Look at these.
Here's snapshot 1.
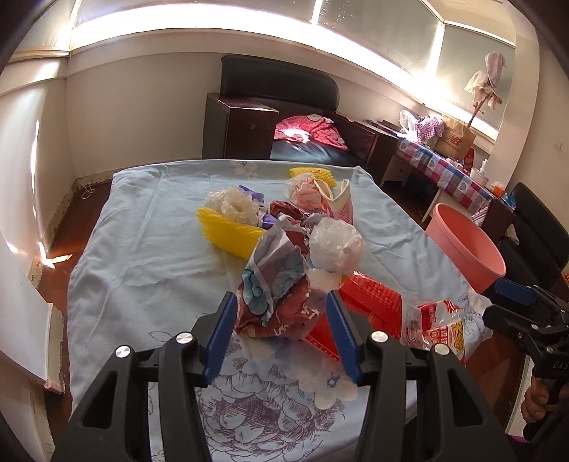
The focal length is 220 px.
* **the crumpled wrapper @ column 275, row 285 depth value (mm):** 177
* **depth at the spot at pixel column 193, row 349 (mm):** 68
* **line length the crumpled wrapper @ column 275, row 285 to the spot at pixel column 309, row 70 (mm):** 1501
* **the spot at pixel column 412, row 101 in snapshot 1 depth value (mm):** 1651
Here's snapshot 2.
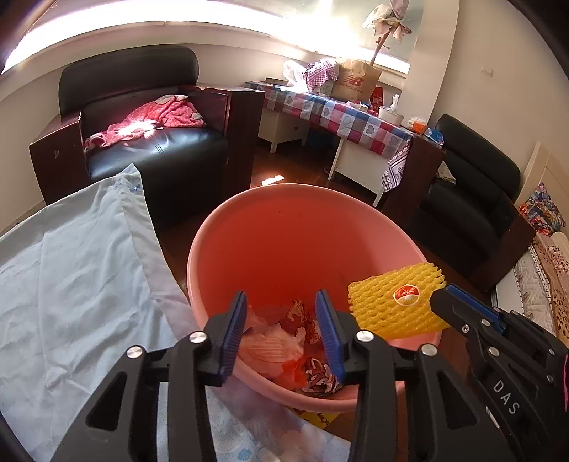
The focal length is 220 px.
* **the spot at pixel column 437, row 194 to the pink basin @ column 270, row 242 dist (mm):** 1089
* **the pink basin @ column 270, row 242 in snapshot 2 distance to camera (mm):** 255
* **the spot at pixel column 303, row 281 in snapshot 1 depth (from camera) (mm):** 183
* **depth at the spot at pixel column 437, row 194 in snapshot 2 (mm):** 920
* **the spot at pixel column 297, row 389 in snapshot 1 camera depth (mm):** 138
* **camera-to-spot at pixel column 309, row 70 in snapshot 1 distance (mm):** 1109
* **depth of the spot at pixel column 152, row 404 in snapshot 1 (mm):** 101
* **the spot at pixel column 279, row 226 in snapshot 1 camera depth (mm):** 181
